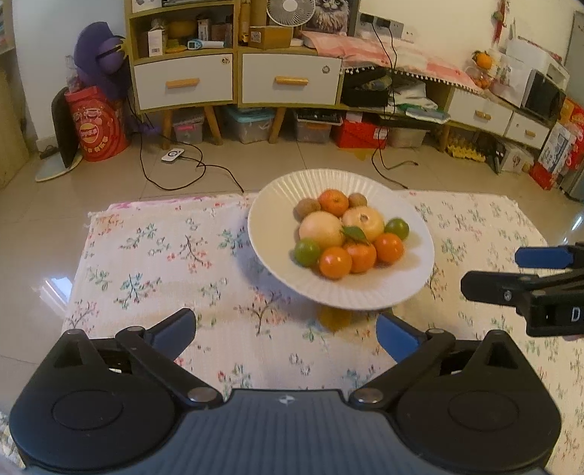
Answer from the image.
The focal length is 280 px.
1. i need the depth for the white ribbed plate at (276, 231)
30.6 cm.
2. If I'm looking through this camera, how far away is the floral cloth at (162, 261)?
28.8 cm.
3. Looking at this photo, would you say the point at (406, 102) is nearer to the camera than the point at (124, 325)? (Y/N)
N.
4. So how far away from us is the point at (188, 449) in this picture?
4.0 cm.
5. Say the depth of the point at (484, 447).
3.4 cm.
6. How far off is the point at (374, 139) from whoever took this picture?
115.2 cm.
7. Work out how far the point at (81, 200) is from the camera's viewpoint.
82.8 cm.
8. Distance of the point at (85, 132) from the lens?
89.0 cm.
